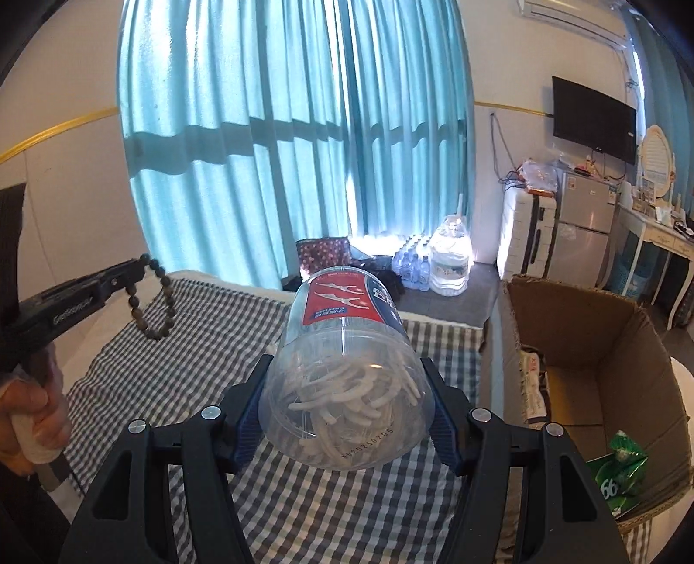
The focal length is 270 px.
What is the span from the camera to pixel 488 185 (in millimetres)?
1554

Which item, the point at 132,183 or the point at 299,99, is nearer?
the point at 132,183

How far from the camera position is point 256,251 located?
1197mm

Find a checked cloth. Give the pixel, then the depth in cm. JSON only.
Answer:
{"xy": [330, 500], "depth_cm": 21.8}

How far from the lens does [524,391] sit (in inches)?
5.97

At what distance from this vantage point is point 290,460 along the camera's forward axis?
0.859ft

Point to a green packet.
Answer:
(620, 472)

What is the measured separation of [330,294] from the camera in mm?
116

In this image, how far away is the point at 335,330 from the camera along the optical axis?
0.305 feet

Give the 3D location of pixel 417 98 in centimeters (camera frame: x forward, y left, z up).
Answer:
(151.1, -48.8, 127.0)

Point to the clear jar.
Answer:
(347, 382)

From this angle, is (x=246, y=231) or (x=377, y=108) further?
(x=377, y=108)

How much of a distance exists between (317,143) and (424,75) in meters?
0.90

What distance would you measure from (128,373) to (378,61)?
7.069 ft

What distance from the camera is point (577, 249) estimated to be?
1.12 m

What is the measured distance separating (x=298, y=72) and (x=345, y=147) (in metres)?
0.71

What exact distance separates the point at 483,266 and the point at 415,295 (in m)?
0.65

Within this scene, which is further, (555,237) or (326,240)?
(326,240)

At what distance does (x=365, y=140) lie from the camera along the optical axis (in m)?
1.78

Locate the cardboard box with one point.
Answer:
(618, 347)

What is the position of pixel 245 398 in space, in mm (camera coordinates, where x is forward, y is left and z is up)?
(81, 34, -39)
